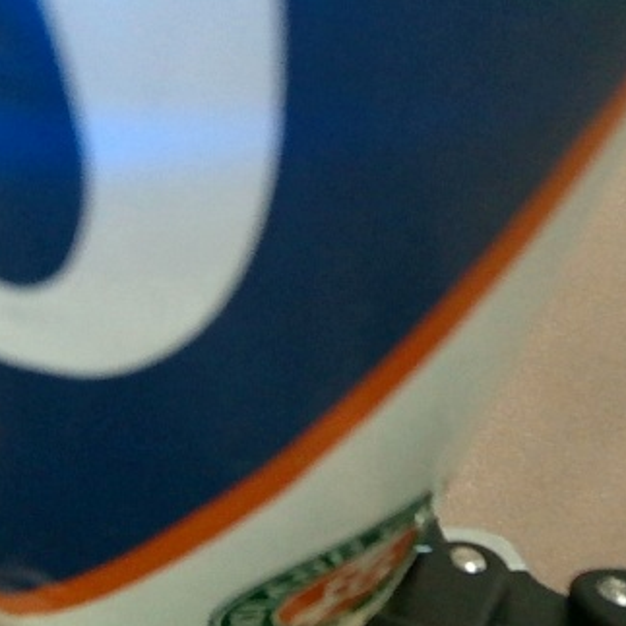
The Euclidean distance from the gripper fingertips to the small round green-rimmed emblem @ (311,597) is nine centimetres.
